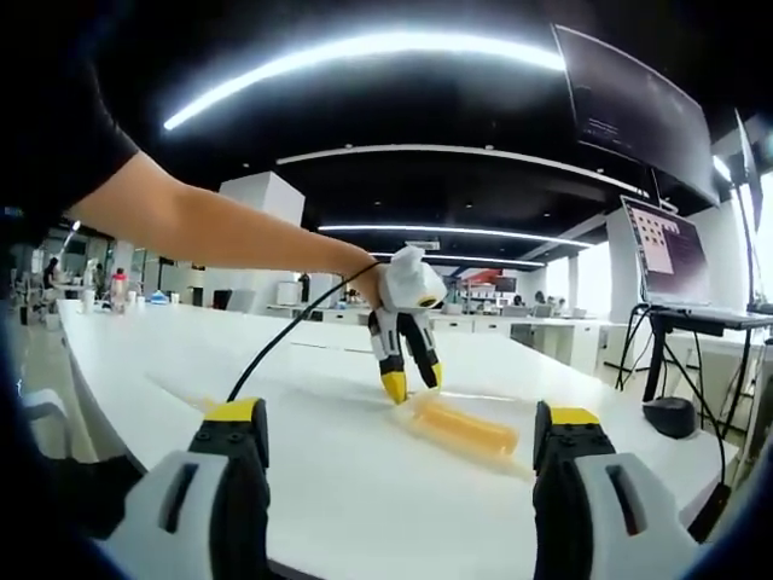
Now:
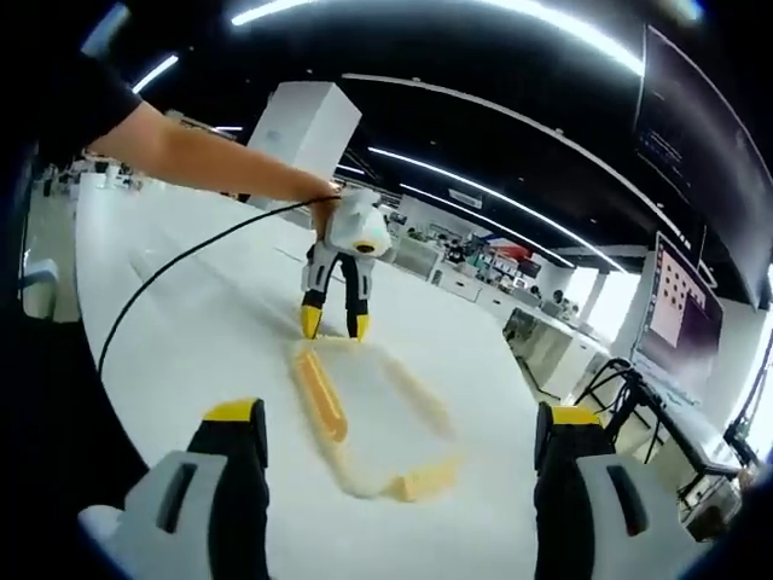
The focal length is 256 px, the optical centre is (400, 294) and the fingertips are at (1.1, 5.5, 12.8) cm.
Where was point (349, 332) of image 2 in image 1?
[427, 384]
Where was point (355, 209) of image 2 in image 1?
[413, 267]
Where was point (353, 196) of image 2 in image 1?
[407, 255]
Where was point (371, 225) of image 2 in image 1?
[431, 278]
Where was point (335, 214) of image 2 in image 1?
[386, 278]
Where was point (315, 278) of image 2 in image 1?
[389, 343]
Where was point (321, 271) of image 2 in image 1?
[391, 335]
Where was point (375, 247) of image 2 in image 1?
[437, 298]
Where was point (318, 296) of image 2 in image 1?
[396, 360]
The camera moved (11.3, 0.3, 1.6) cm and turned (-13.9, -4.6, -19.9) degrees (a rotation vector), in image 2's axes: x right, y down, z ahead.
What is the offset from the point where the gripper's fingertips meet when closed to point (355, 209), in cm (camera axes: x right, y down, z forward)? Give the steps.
Match in image 1: (413, 267)
Lens distortion: small
Corrected for the turn = (413, 267) rotated by (13.9, 4.6, 19.9) degrees = (455, 212)
Parallax in x = 455 − 355 = 100 px
Pixels from centre = 455 − 400 = 55 px
Depth = (focal length × move right − pixels from centre × move ahead) / parallax = (256 × 11.3 − 55 × 1.6) / 100 = (2892.8 − 88) / 100 = 2804.8 / 100 = 28.0 cm
Right of the camera ≈ -5.2 cm
Down from the camera ≈ -9.8 cm
Offset = (right, down, depth) − fingertips = (-5.2, -9.8, 28.0) − (1.1, 5.5, 12.8) = (-6.3, -15.3, 15.2) cm
Between the fingers? no
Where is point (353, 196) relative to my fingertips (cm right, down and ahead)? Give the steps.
Match in image 1: (407, 255)
Lens distortion: small
Corrected for the turn = (407, 255) rotated by (13.9, 4.6, 19.9) degrees = (454, 197)
Parallax in x = 454 − 353 = 101 px
Pixels from centre = 454 − 400 = 54 px
Depth = (focal length × move right − pixels from centre × move ahead) / parallax = (256 × 11.3 − 54 × 1.6) / 101 = (2892.8 − 86.4) / 101 = 2806.4 / 101 = 27.8 cm
Right of the camera ≈ -5.5 cm
Down from the camera ≈ -11.4 cm
Offset = (right, down, depth) − fingertips = (-5.5, -11.4, 27.8) − (1.1, 5.5, 12.8) = (-6.6, -16.9, 15.0) cm
Between the fingers? no
